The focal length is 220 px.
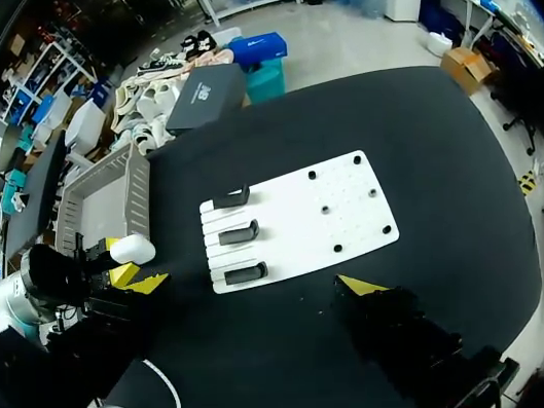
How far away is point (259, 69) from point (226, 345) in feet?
4.338

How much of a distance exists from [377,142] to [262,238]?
26.1cm

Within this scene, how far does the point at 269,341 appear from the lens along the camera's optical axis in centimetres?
28.4

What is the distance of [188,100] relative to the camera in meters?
0.667

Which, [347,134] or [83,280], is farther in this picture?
[347,134]

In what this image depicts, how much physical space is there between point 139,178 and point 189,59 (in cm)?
92.7

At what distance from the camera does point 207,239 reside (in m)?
0.348

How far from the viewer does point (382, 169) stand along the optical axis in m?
0.328

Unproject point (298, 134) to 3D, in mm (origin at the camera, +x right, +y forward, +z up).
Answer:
(50, 383, 128)

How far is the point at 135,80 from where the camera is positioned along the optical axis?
837 mm

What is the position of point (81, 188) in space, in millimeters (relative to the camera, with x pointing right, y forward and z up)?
(-544, 446, 41)

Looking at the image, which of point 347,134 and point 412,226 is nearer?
point 412,226

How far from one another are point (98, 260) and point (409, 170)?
489 mm

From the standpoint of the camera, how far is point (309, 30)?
1661 mm

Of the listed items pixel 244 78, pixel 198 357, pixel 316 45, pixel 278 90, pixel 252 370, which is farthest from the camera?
pixel 316 45

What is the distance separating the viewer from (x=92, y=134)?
1.130 meters

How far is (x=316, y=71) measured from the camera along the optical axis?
1442mm

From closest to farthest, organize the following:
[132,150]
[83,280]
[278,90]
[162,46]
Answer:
[83,280], [132,150], [278,90], [162,46]

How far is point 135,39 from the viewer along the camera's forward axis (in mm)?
2837

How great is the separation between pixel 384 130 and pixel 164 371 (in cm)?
62.5

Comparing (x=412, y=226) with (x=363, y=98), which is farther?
(x=363, y=98)

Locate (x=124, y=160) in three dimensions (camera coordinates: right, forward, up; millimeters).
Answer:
(-347, 422, 102)

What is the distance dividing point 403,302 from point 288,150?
1.093 ft
